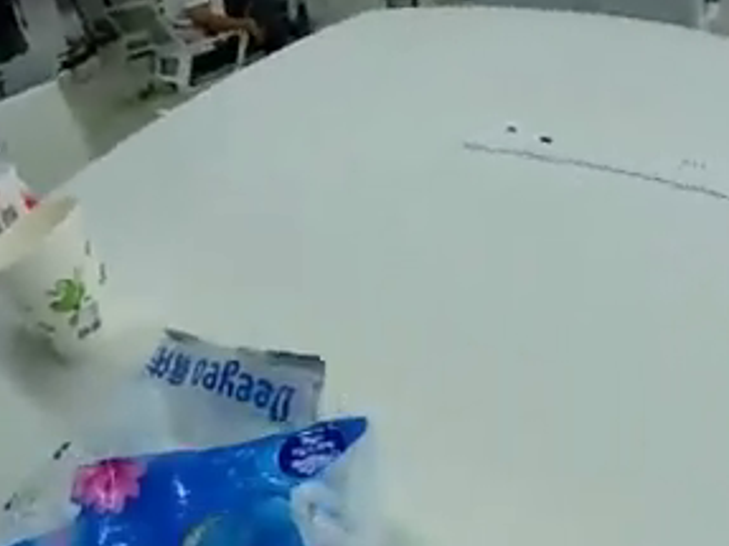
quick q: point column 133, row 107 under 340 inches from the cam?
=> yes
From the camera, how far is the thin strip at column 664, row 173? Measure in inches.
=> about 13.2 inches
From the thin strip at column 664, row 173, how far is the table at column 727, row 377? Measure in inches.
=> about 7.4 inches
